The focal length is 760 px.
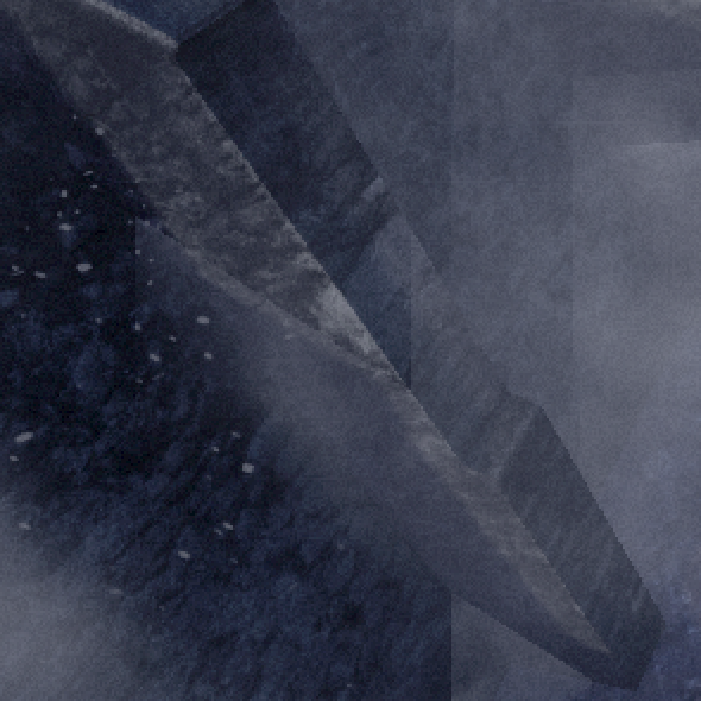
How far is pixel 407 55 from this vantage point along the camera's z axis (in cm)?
585

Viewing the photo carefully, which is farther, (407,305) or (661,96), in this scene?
(661,96)

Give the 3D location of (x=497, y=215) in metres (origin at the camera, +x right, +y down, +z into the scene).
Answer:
(1.24, -1.07, 6.32)

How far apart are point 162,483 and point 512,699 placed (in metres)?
3.28

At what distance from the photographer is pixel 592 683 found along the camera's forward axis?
523cm

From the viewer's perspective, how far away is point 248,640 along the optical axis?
14.7 ft

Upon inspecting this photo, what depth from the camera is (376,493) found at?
200 inches

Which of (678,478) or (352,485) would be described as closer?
(352,485)

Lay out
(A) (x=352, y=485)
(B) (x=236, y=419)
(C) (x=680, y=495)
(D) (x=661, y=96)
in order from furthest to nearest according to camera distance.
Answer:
(D) (x=661, y=96), (C) (x=680, y=495), (A) (x=352, y=485), (B) (x=236, y=419)

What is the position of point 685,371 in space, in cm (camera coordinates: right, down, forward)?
(352, 22, 756)

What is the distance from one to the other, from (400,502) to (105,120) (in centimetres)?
267

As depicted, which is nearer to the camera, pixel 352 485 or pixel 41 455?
pixel 41 455

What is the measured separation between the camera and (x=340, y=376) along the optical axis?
4.34m

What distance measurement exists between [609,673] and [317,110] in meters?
4.10

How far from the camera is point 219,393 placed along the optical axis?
15.0 feet

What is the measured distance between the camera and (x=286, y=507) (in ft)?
15.6

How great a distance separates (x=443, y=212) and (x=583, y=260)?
185 centimetres

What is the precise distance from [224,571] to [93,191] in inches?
83.6

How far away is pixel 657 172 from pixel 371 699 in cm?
564

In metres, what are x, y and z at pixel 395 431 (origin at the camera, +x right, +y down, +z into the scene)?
(0.28, 0.48, 4.39)

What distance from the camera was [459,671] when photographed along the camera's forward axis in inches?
216

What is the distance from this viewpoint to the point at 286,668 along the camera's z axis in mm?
4598

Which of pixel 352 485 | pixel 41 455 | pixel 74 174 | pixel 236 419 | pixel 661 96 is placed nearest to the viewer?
pixel 41 455
